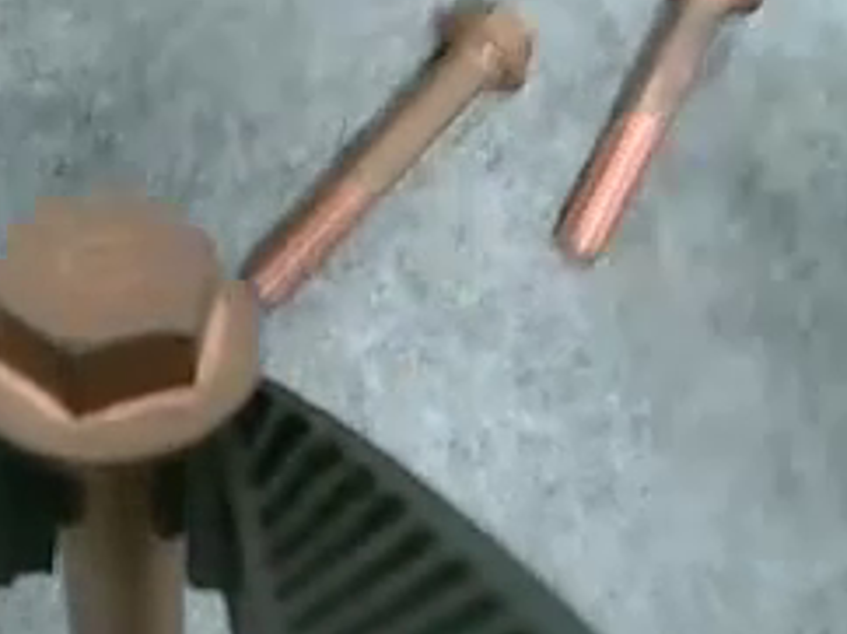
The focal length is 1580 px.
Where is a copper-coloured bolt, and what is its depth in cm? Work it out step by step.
Position in the image: (488, 40)
Edges: (246, 266), (518, 14)
Apparent size = sqrt((518 - 246)^2 + (266 - 14)^2) = 371 px
Physical size: about 7.3 cm
Distance from the camera = focal length * physical size / apparent size = 1580 * 7.3 / 371 = 31.1 cm
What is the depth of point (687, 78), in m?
0.319
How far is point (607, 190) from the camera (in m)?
0.309
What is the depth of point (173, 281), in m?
0.104
